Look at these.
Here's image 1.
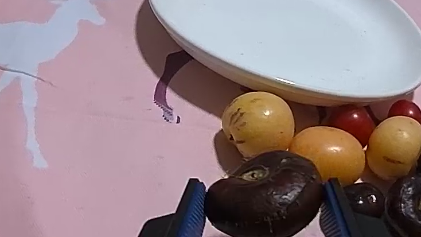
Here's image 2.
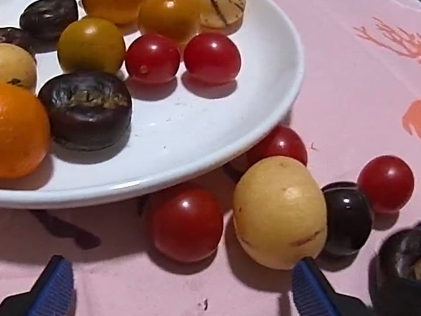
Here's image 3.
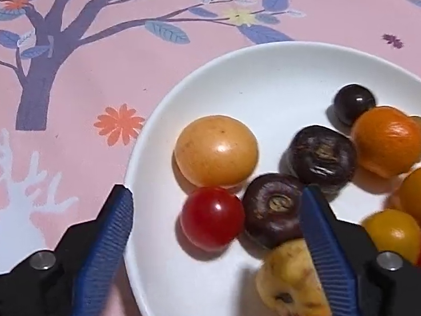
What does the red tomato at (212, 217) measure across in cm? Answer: 2.9 cm
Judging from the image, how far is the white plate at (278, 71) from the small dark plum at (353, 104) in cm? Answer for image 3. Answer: 5.7 cm
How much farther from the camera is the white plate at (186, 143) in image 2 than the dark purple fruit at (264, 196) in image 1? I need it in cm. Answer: 5.6 cm
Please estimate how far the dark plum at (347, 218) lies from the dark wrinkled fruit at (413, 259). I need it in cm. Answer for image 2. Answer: 3.6 cm
